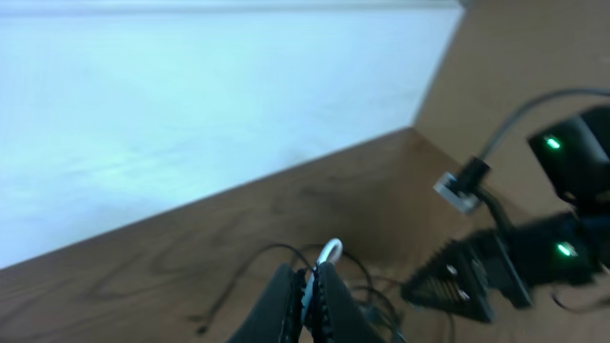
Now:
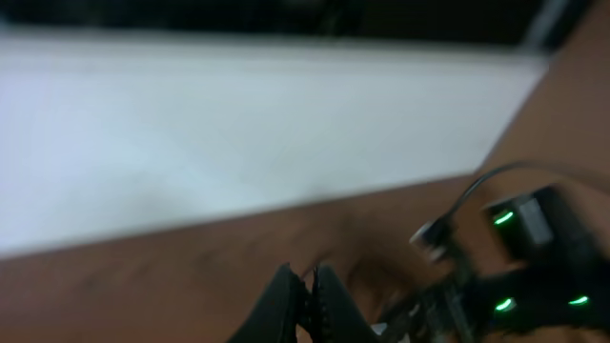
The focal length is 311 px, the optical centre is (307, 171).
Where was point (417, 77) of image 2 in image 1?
[339, 17]
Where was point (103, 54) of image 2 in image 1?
out of view
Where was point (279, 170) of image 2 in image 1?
[183, 153]
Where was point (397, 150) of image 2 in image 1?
[328, 111]
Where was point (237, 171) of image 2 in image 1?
[122, 163]
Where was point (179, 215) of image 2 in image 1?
[49, 234]
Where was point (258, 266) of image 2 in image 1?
[173, 279]
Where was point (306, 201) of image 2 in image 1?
[228, 186]
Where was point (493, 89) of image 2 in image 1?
[422, 30]
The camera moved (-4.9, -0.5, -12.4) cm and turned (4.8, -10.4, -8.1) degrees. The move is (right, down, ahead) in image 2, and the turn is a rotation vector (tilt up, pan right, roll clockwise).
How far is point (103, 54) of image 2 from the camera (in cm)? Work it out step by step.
In image 1: out of view, so can't triangulate
Depth by eye ≈ 41.1 cm
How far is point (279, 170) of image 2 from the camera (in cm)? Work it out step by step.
In image 1: (183, 153)
Lens distortion: small
Without the rotation = (183, 153) rotated by (-4.8, 10.4, 8.1) degrees = (246, 167)
Shift in x = 246 - 279 = -33 px
Pixels from centre = 246 - 307 = -61 px
Depth = (focal length × move right - pixels from centre × move ahead) / shift = (311 × (-4.9) - (-61) × (-12.4)) / (-33) = (-1523.9 - 756.4) / (-33) = -2280.3 / (-33) = 69.1 cm
